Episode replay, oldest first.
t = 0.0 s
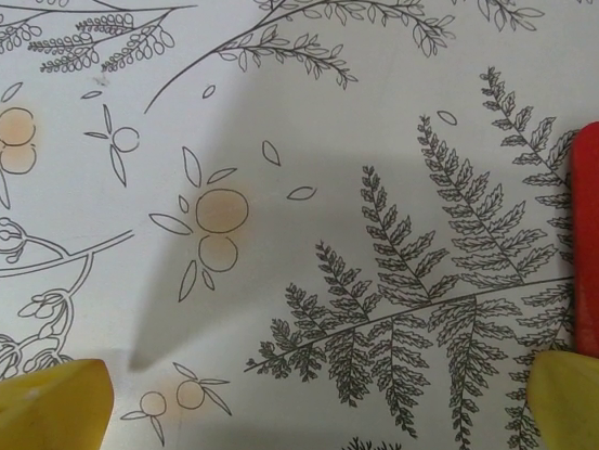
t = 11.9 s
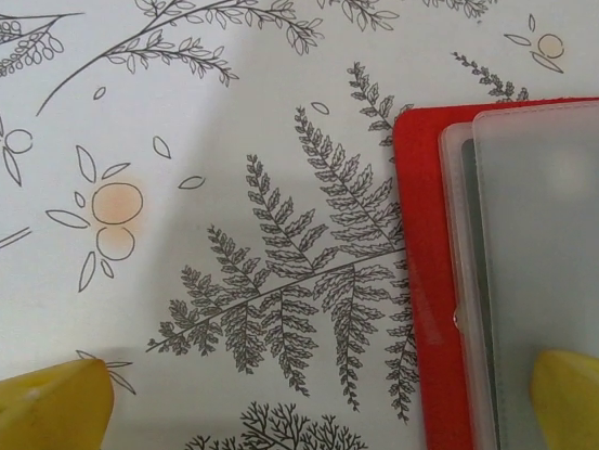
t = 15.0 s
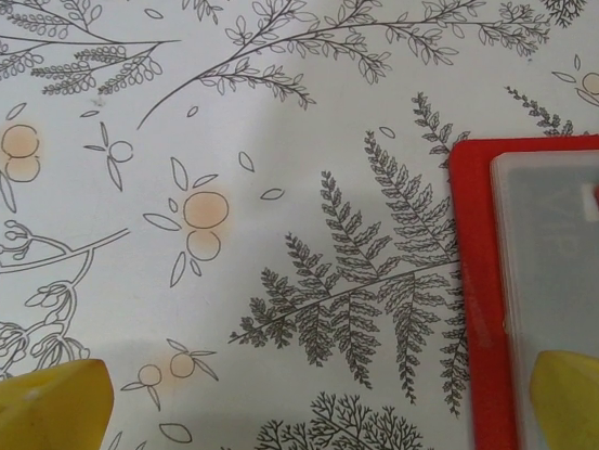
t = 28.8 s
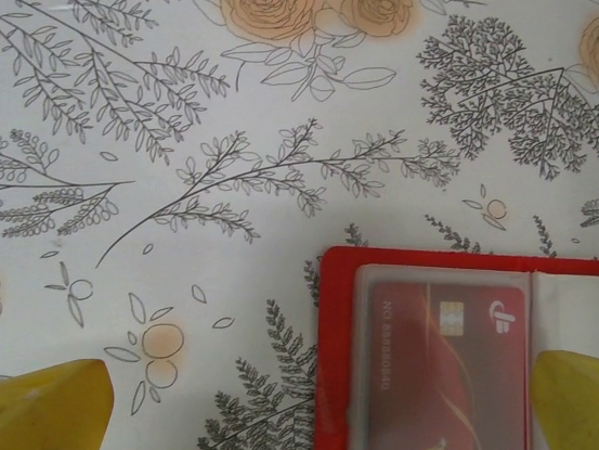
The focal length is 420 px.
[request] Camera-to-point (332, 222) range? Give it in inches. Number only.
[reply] 5.8
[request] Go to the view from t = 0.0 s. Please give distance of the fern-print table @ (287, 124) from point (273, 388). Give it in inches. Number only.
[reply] 2.4
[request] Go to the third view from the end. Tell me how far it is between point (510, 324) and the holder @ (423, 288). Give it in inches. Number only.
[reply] 0.9
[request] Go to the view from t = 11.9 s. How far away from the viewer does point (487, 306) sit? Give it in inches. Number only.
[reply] 4.1
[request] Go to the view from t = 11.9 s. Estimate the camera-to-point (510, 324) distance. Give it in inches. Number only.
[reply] 4.0
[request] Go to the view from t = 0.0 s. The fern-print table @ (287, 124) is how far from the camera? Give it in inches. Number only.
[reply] 4.0
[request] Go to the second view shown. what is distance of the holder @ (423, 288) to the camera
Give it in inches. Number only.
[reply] 4.1
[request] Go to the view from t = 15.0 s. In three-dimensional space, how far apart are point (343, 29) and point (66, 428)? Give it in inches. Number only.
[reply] 4.9
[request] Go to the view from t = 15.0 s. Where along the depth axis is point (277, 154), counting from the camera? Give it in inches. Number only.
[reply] 4.9
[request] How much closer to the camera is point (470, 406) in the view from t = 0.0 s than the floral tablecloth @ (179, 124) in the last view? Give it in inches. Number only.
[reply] 2.1
